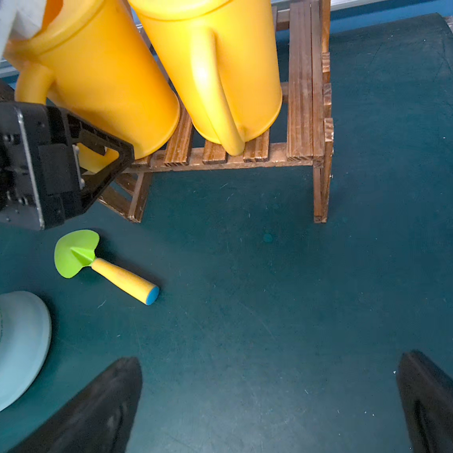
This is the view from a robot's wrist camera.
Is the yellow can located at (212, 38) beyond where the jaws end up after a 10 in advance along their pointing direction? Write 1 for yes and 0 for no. 0
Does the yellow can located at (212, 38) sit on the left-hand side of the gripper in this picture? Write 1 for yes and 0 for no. 1
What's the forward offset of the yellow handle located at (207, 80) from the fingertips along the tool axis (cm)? 10.8 cm
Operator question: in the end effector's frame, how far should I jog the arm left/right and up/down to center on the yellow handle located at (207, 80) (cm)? left 2.9 cm; up 8.9 cm
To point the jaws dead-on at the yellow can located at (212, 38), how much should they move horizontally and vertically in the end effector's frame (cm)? left 2.7 cm; up 10.9 cm
